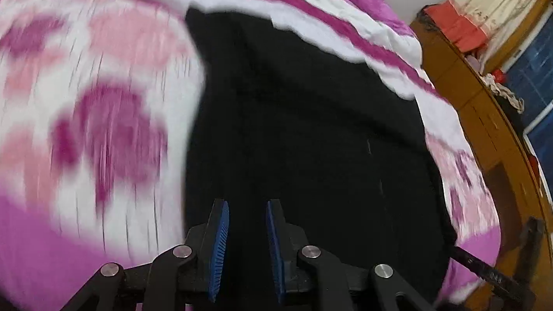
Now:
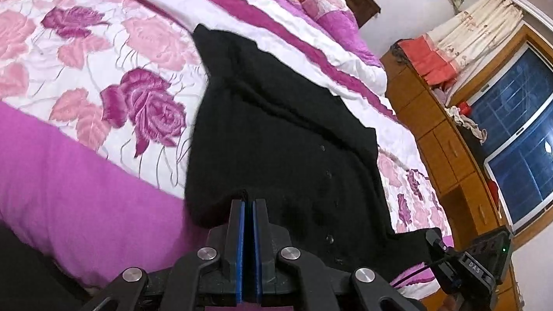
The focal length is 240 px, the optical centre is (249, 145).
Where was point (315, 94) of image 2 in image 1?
[347, 74]
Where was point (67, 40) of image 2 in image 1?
[18, 63]
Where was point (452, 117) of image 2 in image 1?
[488, 86]
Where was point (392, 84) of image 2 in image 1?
[426, 53]
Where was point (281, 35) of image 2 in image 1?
[302, 9]
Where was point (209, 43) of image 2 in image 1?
[204, 29]
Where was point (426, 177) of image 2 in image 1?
[472, 158]
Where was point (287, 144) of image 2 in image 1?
[320, 152]
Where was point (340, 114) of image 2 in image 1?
[382, 97]
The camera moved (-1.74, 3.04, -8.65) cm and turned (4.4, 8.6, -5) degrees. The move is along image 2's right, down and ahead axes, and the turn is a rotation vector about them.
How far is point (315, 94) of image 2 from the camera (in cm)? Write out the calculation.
In image 1: (347, 74)
Lens distortion: too large to triangulate
Depth by eye ≈ 45.2 cm
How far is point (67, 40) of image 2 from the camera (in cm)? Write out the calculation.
In image 1: (18, 63)
Lens distortion: too large to triangulate
Depth by eye ≈ 18.9 cm
